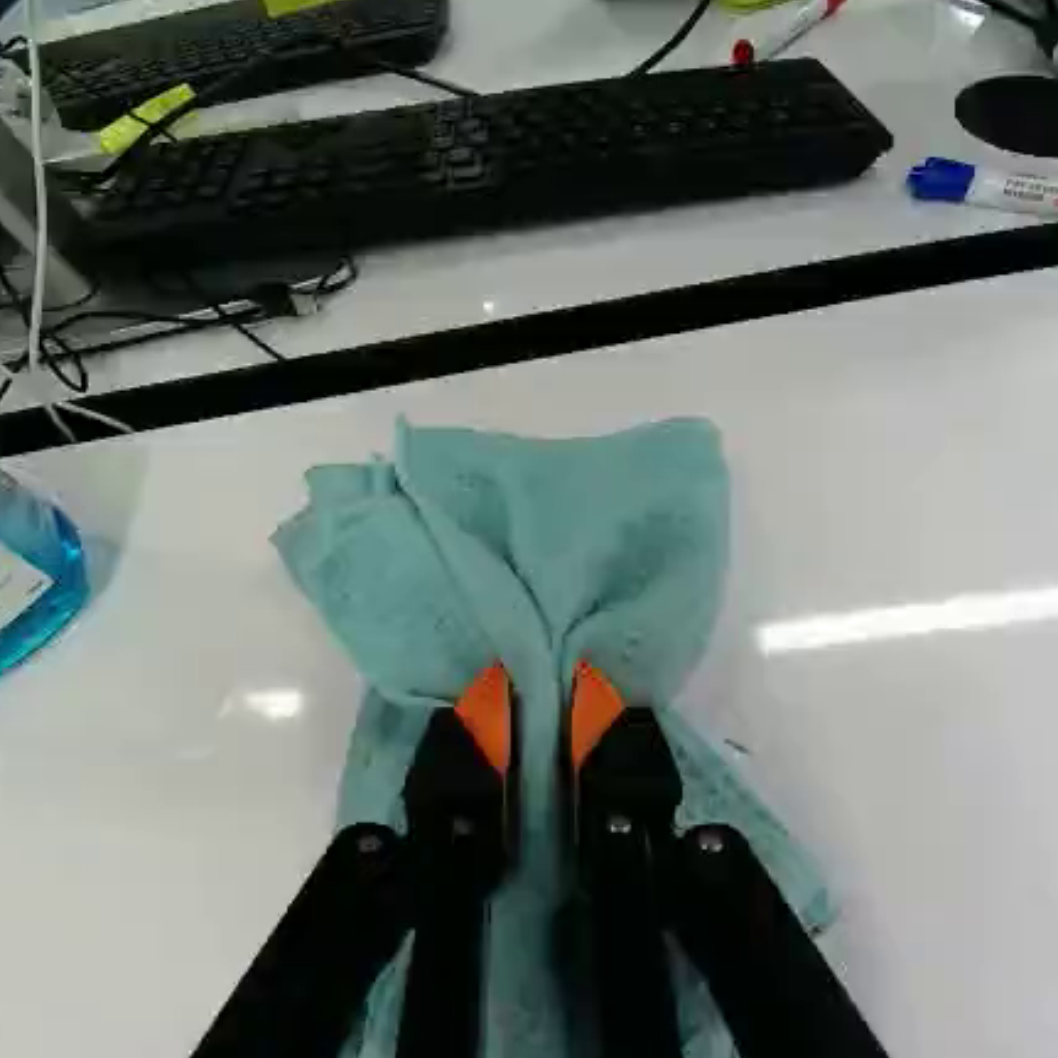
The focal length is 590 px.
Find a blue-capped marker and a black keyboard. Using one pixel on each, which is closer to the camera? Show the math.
Blue-capped marker: at (1042, 197), depth ≈ 28.4 cm
Black keyboard: at (489, 165), depth ≈ 31.3 cm
Depths: 28.4 < 31.3
Closer: blue-capped marker
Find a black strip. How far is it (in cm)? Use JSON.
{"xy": [710, 315], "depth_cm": 30.2}
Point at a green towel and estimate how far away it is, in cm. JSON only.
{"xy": [565, 519], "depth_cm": 17.8}
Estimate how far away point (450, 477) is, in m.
0.184
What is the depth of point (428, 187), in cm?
31.0
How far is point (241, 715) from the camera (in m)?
0.225
